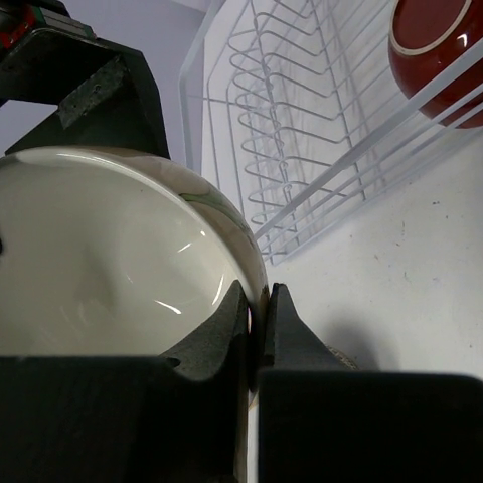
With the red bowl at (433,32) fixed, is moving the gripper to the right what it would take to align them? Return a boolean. true
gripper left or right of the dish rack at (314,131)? left
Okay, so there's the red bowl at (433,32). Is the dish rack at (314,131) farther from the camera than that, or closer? farther
